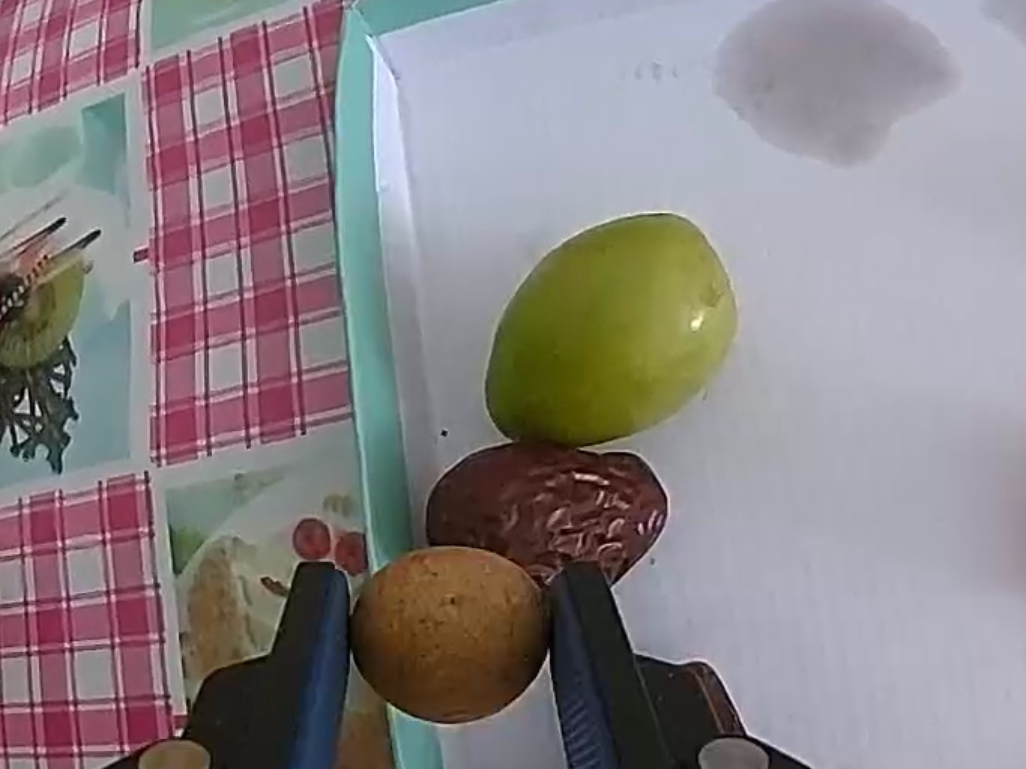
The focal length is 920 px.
1. Would moving the gripper rightward in the image take it from the green fruit @ (x=622, y=320) toward the small round brown fruit @ (x=446, y=625)?
no
2. If this photo were mirrored horizontally, which would appear on the right, the small round brown fruit @ (x=446, y=625) or the green fruit @ (x=622, y=320)?
the small round brown fruit
